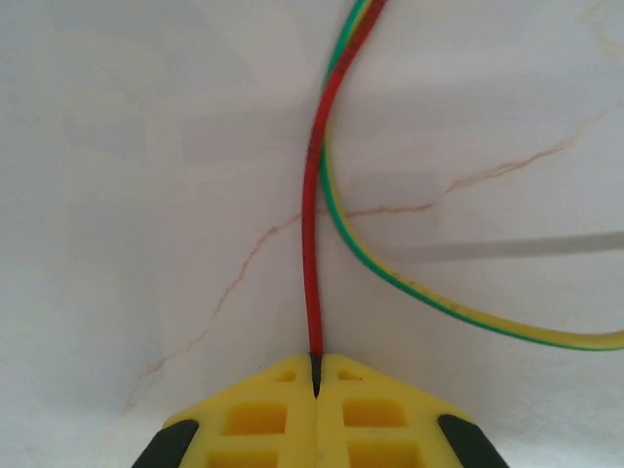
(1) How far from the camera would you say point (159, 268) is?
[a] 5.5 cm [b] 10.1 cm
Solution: b
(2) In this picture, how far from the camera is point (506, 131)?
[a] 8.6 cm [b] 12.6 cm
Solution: a
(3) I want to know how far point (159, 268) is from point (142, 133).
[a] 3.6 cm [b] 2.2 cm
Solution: a
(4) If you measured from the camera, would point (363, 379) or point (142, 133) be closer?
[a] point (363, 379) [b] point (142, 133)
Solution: a
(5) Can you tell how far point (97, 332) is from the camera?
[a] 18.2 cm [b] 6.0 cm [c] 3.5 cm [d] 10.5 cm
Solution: d
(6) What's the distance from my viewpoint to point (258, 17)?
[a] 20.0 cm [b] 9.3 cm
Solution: b
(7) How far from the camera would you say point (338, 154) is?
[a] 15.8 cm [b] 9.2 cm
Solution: b
